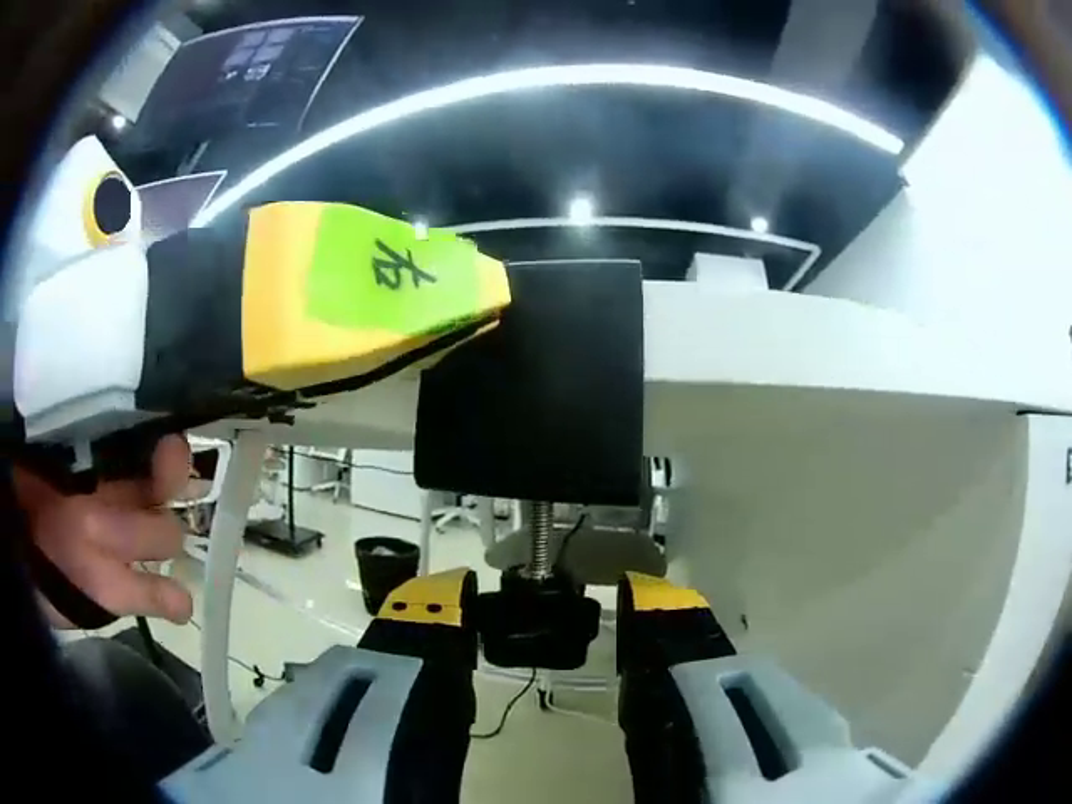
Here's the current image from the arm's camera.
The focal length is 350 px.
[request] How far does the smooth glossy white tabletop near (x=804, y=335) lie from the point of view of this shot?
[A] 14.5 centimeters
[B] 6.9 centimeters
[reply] [B]
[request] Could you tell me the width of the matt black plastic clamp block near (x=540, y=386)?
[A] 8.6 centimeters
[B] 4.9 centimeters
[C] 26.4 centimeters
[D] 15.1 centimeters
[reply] [B]
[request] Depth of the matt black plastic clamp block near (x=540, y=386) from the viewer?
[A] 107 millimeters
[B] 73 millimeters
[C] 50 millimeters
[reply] [B]
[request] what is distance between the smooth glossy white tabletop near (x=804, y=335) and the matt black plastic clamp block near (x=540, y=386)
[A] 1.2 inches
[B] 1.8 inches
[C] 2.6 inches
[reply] [C]
